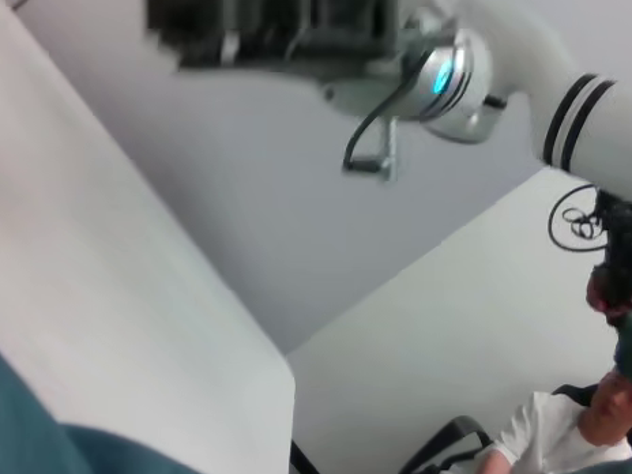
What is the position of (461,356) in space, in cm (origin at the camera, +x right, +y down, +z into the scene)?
(51.1, 42.1, 292.2)

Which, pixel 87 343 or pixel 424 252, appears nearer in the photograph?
pixel 87 343

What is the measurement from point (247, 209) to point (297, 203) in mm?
46

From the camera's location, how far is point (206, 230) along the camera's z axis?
29.40 inches

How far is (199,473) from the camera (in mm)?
408

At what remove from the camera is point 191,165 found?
0.741 m

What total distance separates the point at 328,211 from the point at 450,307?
2203 millimetres

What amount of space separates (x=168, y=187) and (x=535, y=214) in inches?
88.39

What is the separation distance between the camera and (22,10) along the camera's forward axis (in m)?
0.714

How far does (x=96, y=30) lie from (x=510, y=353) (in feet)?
7.990

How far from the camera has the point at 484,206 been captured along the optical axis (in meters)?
0.741

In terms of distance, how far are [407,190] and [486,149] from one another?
76mm

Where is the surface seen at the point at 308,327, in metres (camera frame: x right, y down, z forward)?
(-0.007, 0.084, 0.766)

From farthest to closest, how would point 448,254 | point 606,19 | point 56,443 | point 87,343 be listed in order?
point 448,254 > point 606,19 > point 87,343 > point 56,443

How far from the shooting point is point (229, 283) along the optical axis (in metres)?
0.753

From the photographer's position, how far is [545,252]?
283.9 cm

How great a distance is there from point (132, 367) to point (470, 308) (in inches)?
99.39

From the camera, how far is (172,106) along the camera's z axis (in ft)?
2.400

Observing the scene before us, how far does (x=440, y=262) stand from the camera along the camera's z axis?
9.350 feet

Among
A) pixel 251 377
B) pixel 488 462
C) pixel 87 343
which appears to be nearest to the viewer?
pixel 87 343

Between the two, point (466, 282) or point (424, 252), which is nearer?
point (424, 252)

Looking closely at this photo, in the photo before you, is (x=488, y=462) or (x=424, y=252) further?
(x=488, y=462)

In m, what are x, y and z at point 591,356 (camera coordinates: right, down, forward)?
(0.964, 0.419, 2.923)
